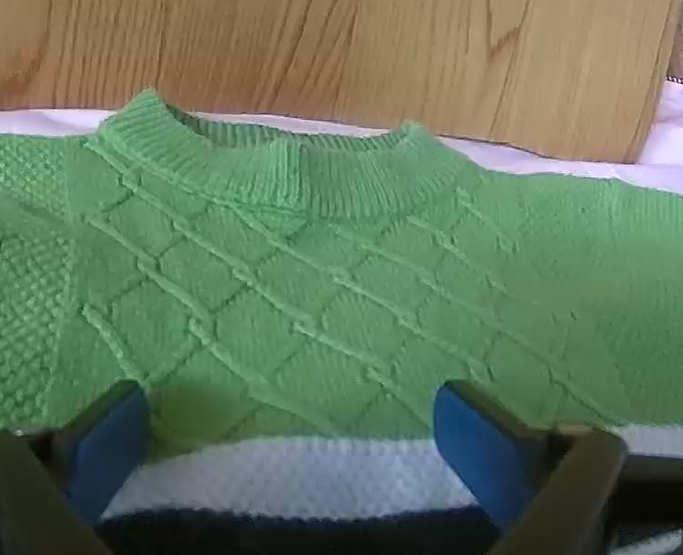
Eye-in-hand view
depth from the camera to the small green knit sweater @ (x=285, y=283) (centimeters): 21
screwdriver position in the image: Not in this picture
